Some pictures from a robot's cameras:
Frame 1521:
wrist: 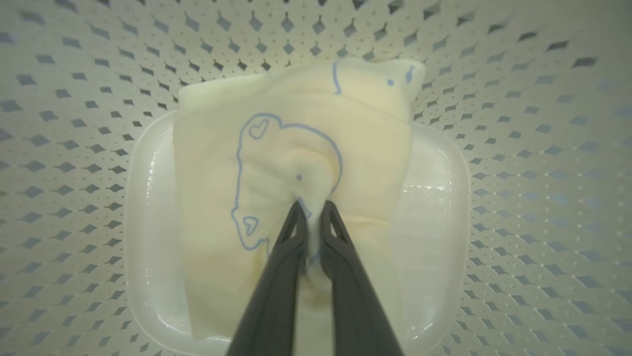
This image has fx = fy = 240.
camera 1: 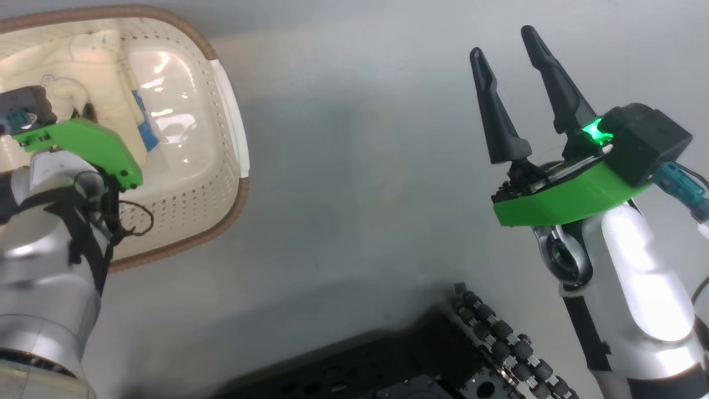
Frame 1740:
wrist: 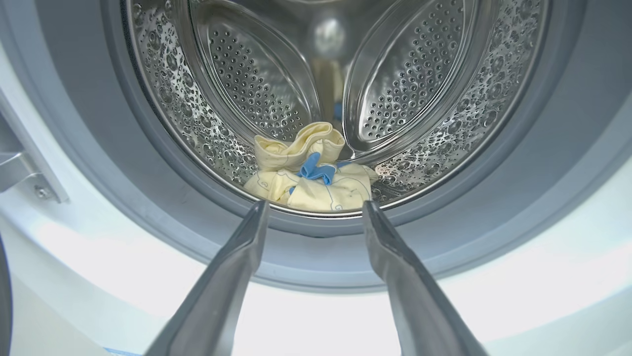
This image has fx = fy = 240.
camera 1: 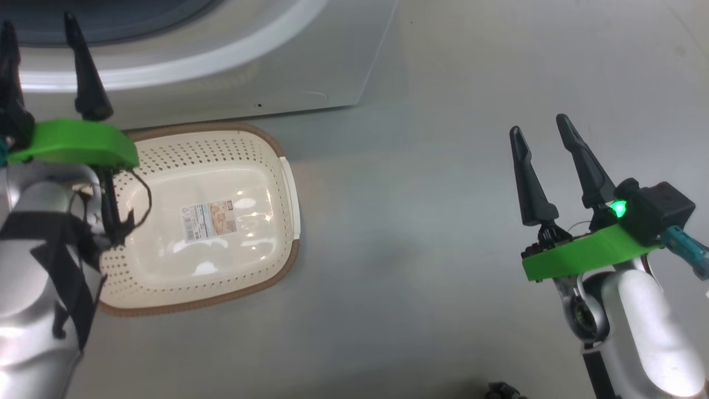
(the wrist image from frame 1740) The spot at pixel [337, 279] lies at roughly 7.6 inches from the camera.
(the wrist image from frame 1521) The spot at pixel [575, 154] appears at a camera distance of 3.4 inches.
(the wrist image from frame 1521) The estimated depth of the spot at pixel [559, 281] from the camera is 3.8 inches.
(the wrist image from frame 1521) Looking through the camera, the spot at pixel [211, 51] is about 4.7 inches away.
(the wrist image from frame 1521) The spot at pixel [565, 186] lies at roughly 3.7 inches from the camera.
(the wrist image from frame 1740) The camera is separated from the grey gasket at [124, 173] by 6.0 inches.
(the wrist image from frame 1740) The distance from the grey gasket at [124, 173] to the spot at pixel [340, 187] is 9.0 inches.
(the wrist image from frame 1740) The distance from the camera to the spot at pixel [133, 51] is 6.4 inches.
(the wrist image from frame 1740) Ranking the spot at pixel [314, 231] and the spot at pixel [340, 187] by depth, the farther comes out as the spot at pixel [340, 187].
